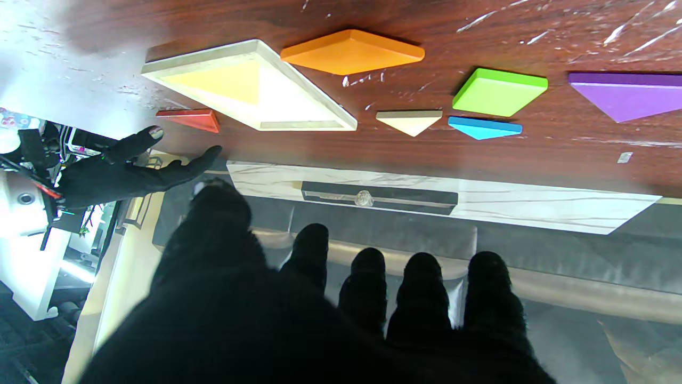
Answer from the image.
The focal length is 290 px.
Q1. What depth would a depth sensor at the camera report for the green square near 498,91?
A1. 8.0 in

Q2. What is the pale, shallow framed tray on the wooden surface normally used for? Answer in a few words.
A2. Holding puzzle pieces

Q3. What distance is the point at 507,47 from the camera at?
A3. 6.7 in

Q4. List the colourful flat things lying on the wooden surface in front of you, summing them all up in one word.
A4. Blocks

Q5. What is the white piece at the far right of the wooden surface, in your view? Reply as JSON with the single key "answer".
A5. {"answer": "The piece at the far right is not white; it is a purple flat block."}

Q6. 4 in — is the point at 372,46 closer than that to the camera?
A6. no

